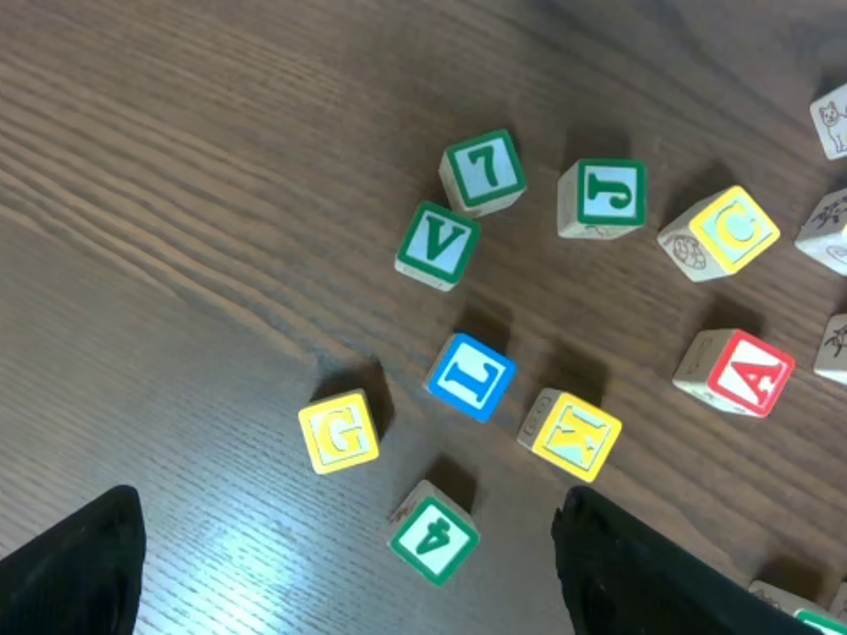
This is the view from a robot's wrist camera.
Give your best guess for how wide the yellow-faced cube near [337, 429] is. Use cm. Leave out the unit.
3.1
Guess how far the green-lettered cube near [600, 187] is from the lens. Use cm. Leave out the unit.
25.4
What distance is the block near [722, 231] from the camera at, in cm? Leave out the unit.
24.9
